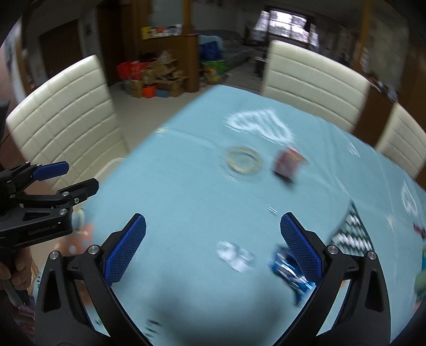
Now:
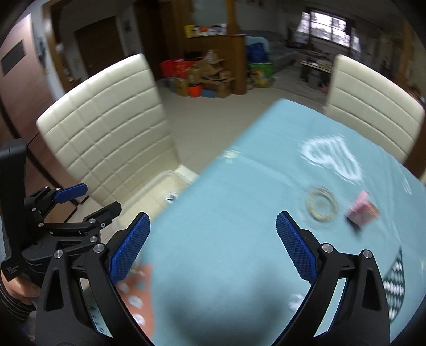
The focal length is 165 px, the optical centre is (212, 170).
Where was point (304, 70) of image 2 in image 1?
[257, 65]
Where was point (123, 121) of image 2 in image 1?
[77, 116]
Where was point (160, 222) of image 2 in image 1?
[101, 188]
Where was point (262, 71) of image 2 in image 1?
[215, 69]
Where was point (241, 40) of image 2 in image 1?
[194, 40]
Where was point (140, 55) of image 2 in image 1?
[94, 56]
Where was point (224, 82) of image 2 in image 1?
[177, 81]
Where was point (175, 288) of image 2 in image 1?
hidden
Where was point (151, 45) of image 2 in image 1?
[109, 48]
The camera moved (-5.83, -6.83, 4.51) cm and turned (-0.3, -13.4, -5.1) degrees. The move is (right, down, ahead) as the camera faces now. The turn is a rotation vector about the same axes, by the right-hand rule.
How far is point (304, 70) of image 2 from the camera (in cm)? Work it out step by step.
Same point in image 1: (257, 65)
Lens distortion: too large to triangulate
Estimated depth ~ 226.6 cm
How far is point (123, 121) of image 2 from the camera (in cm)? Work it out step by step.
Same point in image 1: (77, 116)
Lens distortion: too large to triangulate
Estimated depth ~ 44.3 cm
